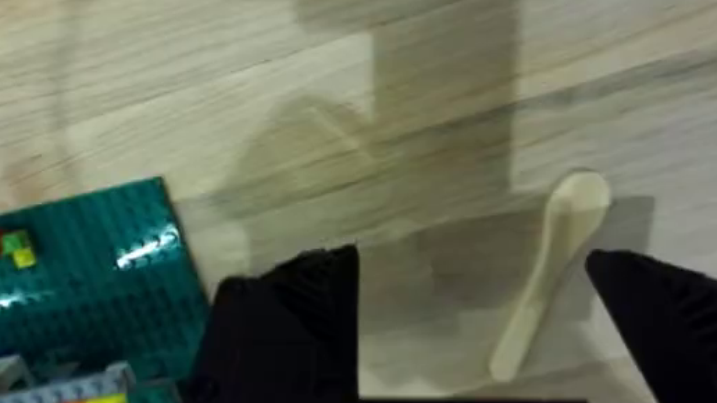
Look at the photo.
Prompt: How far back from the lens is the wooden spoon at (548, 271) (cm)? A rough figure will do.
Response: 23 cm.

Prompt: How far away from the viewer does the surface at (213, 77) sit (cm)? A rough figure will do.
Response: 22 cm.

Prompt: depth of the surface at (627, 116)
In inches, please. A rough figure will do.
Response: 8 in.

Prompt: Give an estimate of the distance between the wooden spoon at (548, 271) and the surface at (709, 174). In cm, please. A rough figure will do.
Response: 8 cm.

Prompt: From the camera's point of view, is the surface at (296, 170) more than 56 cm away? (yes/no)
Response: No.

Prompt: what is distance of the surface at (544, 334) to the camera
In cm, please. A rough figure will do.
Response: 25 cm.

